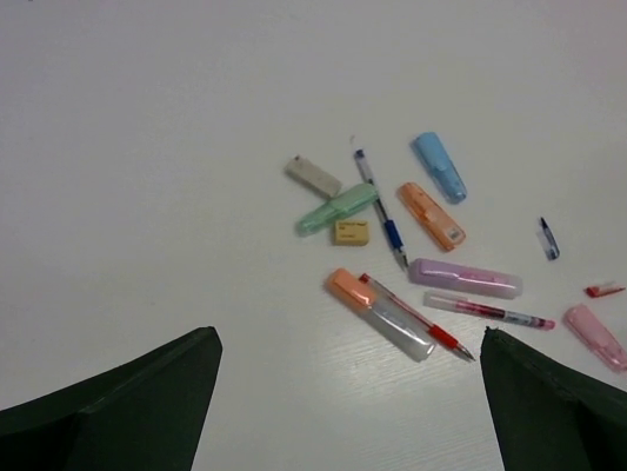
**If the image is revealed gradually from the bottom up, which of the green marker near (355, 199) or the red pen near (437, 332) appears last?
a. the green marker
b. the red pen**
a. the green marker

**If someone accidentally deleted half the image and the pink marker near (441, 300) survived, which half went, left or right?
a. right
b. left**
b. left

